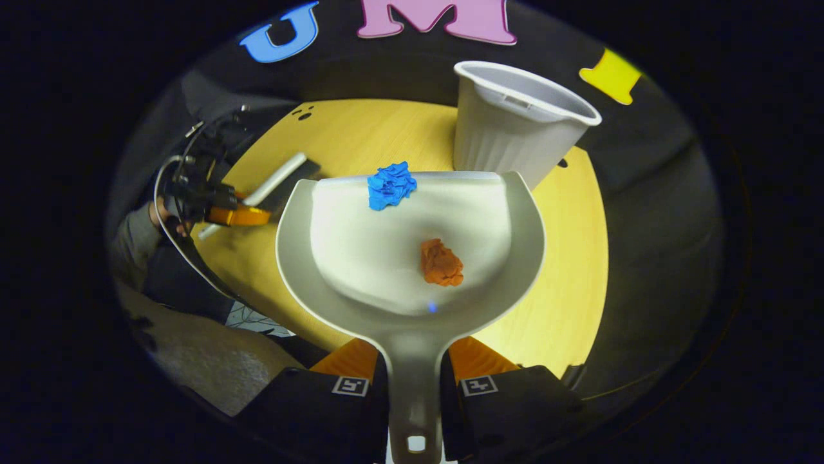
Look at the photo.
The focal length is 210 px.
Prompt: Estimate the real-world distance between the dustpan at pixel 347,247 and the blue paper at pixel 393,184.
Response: 0.074 meters

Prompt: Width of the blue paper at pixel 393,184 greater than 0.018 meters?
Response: yep

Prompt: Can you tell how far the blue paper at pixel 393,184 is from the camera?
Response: 0.176 meters

